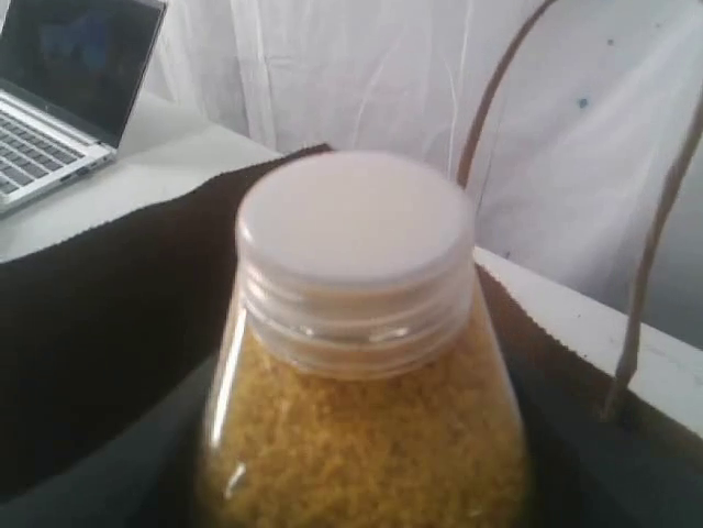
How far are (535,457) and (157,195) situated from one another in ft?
2.024

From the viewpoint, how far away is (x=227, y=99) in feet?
3.295

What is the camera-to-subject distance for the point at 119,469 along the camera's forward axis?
67 mm

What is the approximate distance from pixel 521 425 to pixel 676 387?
1.503 ft

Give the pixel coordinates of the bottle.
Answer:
(363, 441)

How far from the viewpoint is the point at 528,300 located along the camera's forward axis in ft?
1.725

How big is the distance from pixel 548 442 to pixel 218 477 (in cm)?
4.4

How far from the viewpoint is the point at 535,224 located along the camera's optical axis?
66.9 centimetres

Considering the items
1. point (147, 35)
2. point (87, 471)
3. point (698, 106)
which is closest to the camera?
point (87, 471)

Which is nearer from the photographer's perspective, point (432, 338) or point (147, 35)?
point (432, 338)

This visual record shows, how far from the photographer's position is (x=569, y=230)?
25.22 inches

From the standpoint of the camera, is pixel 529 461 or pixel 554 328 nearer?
pixel 529 461

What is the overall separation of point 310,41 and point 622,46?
433mm

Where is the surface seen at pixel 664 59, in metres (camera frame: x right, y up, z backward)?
(0.277, 0.158, -0.483)

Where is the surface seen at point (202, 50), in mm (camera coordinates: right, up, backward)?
(-265, 338, -975)

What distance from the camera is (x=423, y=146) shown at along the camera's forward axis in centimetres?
73.7

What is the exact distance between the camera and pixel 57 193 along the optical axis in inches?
24.68

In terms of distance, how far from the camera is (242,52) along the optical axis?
90.6 cm
